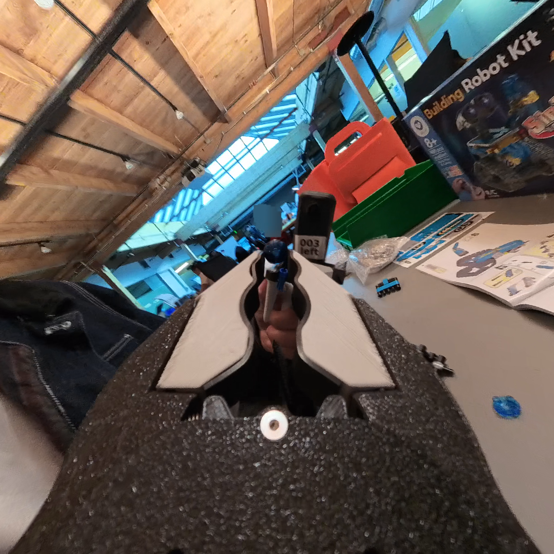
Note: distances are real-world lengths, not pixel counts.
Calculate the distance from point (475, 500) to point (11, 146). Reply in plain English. That's roughly 374.8 centimeters.
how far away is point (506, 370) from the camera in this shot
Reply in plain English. 19.3 centimeters from the camera.
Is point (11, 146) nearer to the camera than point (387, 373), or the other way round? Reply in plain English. Point (387, 373) is closest.
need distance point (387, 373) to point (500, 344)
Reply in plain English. I'd say 23.1 centimeters.
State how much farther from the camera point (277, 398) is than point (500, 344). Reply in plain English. Just about 8.1 centimeters.
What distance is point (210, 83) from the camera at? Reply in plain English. The depth is 390.5 centimeters.
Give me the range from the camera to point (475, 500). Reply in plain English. Maybe 4.4 centimeters.
